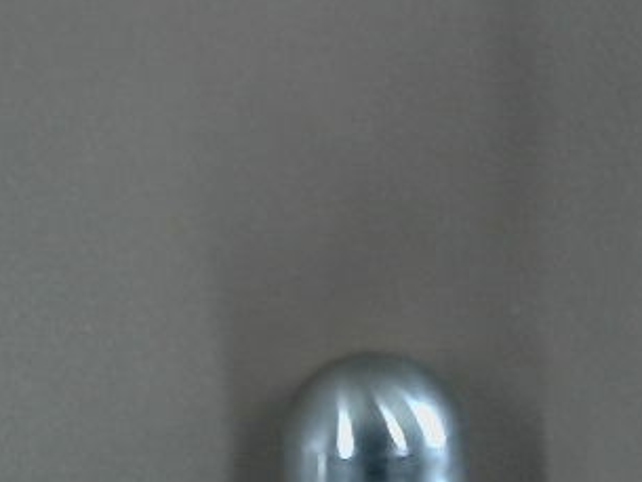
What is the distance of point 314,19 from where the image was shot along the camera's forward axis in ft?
0.424

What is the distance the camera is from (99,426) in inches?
5.73

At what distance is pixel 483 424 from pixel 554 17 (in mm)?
59

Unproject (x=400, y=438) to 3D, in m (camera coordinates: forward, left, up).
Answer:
(0.130, -0.011, -0.026)

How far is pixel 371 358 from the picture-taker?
13.7 cm

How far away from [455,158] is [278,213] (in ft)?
0.083

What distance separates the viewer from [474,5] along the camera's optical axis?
0.128 metres

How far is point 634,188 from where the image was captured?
0.134 meters

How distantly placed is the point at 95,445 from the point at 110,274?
0.089 ft

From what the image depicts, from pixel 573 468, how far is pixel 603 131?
0.050 m

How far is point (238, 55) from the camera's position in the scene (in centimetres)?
13.1

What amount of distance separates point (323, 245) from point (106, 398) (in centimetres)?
4.0

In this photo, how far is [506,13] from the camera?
12.9 cm

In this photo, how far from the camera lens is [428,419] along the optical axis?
13.3 cm

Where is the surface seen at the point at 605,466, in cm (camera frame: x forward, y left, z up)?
(14.5, -4.2, -3.3)

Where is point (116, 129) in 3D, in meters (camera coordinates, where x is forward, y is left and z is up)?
(0.134, 0.028, 0.015)

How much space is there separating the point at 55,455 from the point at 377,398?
0.051 meters

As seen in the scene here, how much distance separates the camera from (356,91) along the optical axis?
132mm
